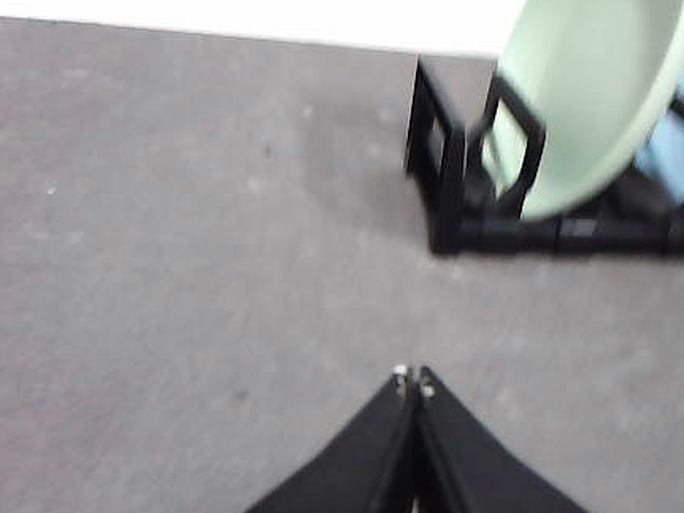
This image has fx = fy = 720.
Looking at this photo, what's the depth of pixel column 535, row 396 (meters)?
roughly 0.318 m
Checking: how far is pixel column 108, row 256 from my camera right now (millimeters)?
roughly 387 mm
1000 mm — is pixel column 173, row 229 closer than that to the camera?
yes
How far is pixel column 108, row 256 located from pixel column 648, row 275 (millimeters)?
roughly 302 mm
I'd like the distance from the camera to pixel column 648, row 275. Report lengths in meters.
roughly 0.413 m
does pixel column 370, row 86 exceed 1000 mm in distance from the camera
no
